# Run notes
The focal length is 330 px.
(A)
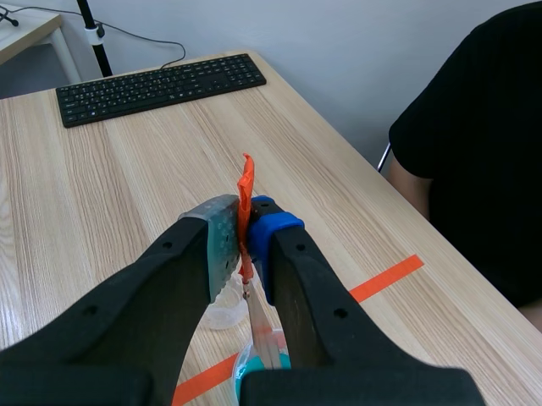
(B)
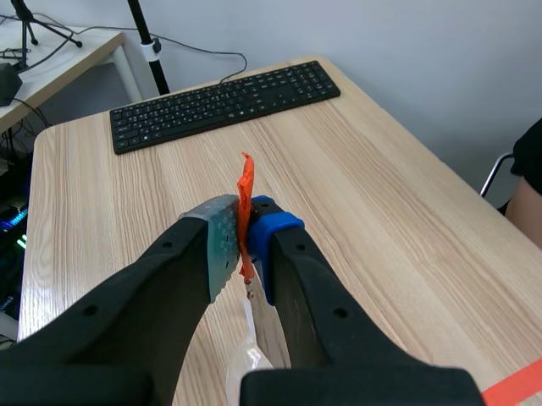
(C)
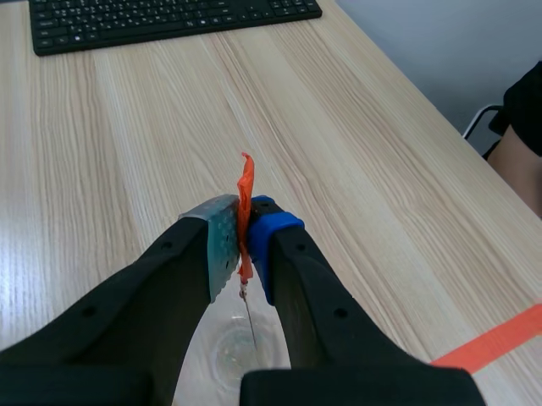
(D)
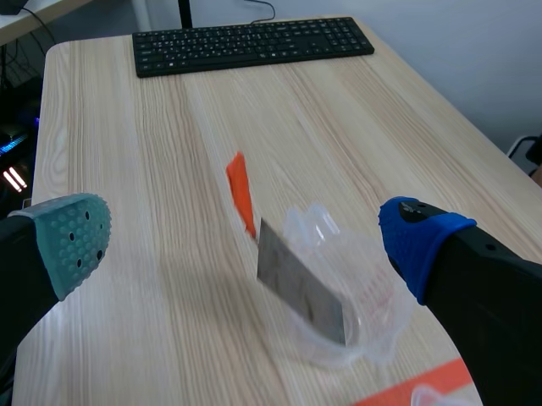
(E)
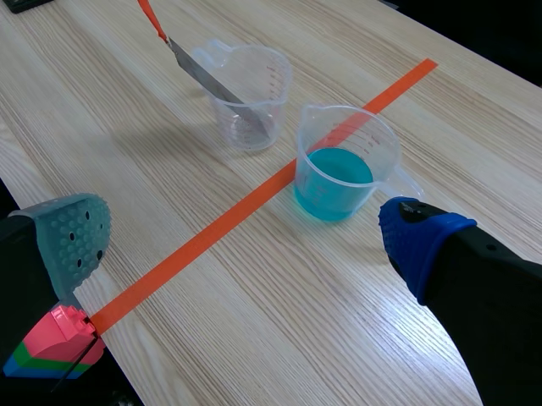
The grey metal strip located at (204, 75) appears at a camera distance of 33.7 centimetres.
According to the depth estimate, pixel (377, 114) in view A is 91.9 centimetres from the camera.
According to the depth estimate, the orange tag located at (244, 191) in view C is 12.2 centimetres from the camera.
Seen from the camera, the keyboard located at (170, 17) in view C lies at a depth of 48.4 centimetres.
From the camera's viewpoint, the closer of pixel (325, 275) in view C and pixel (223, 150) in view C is pixel (325, 275) in view C.
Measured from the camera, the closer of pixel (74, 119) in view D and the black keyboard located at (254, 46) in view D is pixel (74, 119) in view D.
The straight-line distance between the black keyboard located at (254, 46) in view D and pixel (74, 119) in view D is 31.4 centimetres.
